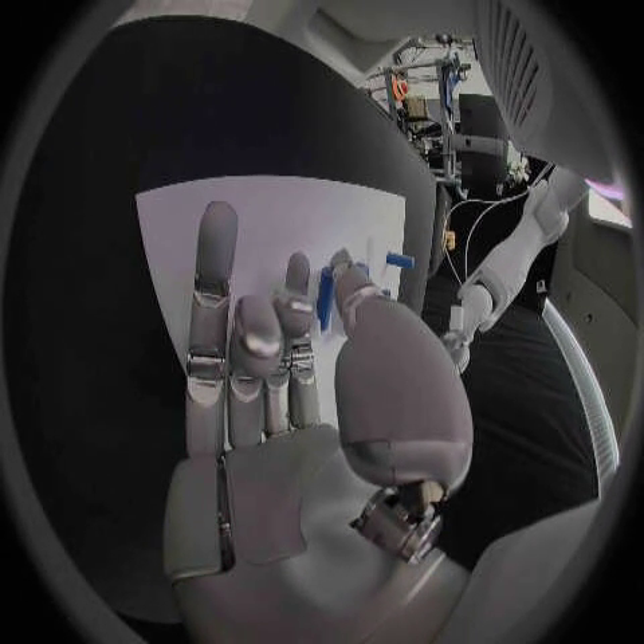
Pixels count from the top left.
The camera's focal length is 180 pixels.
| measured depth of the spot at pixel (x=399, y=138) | 24.7 cm. |
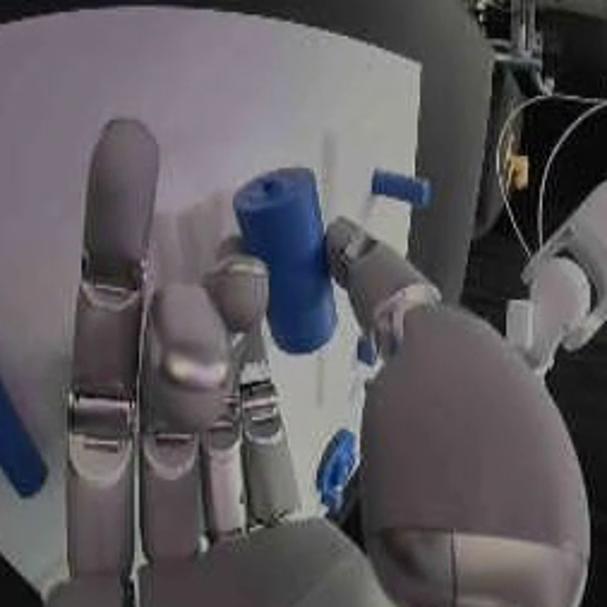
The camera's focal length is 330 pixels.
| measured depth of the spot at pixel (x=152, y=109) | 11.0 cm. |
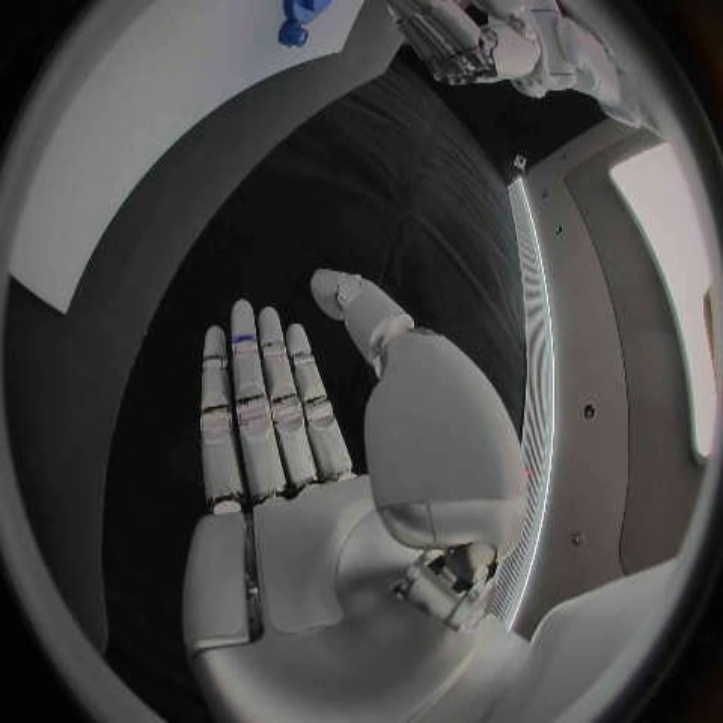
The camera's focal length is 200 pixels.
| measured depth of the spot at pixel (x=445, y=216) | 103.8 cm. |
